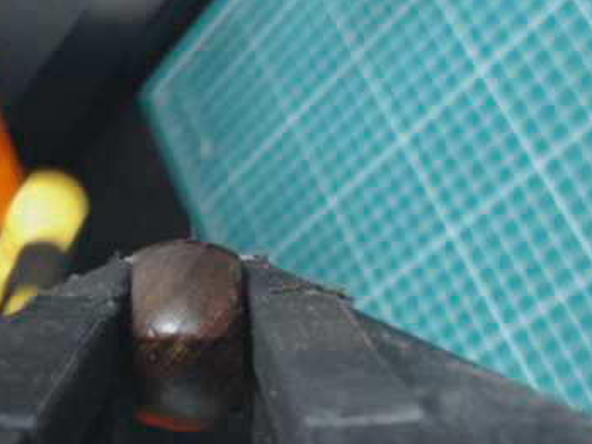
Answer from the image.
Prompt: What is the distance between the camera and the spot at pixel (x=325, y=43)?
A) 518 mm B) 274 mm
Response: A) 518 mm

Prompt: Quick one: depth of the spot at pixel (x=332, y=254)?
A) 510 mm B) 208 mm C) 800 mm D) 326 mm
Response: A) 510 mm

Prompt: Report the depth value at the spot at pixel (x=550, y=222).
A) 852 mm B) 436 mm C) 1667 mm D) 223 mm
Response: B) 436 mm

